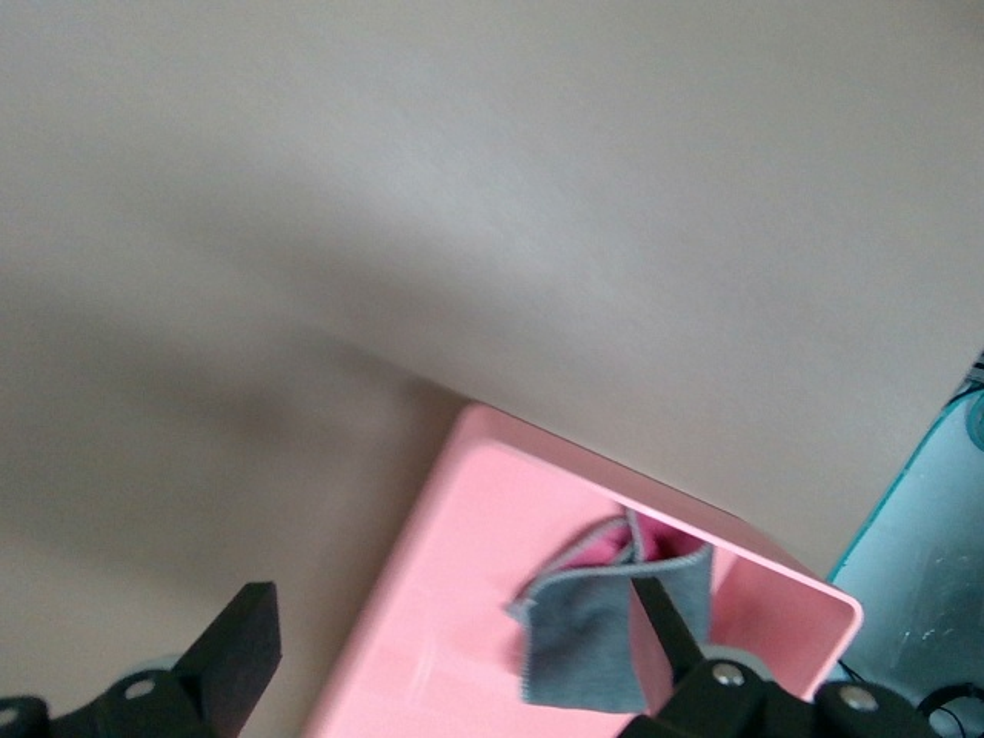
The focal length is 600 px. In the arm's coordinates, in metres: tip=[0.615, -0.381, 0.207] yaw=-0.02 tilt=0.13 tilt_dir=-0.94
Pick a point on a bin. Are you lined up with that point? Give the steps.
Bin: at (462, 583)
Going straight down, the gripper lands at: (447, 390)
Gap right in the picture ≈ 0.006 m
Gap up in the picture ≈ -0.137 m
Picture right, in the arm's axes = (cos(yaw), sin(yaw)) = (cos(-0.02), sin(-0.02)) = (1.000, -0.020)
Picture up, in the arm's axes = (-sin(yaw), cos(yaw)) = (0.020, 1.000)
Move = gap right × picture right + gap up × picture up = 0.006 × (1.000, -0.020) + (-0.137) × (0.020, 1.000) = (0.003, -0.137) m
Target = tip + move = (0.615, -0.381) + (0.003, -0.137) = (0.618, -0.518) m
Distance to move = √(0.003² + (-0.137)²) = 0.137 m
Lined up (within 0.02 m)? 0.137 ≥ 0.02, so no
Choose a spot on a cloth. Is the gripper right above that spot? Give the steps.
Cloth: at (608, 631)
Going straight down, the gripper lands at: (447, 390)
Gap right in the picture ≈ 0.108 m
Gap up in the picture ≈ -0.178 m
Picture right, in the arm's axes = (cos(yaw), sin(yaw)) = (cos(-0.02), sin(-0.02)) = (1.000, -0.020)
Picture up, in the arm's axes = (-sin(yaw), cos(yaw)) = (0.020, 1.000)
Move = gap right × picture right + gap up × picture up = 0.108 × (1.000, -0.020) + (-0.178) × (0.020, 1.000) = (0.104, -0.180) m
Target = tip + move = (0.615, -0.381) + (0.104, -0.180) = (0.719, -0.561) m
Distance to move = √(0.104² + (-0.180)²) = 0.208 m
Lined up (within 0.02 m)? 0.208 ≥ 0.02, so no
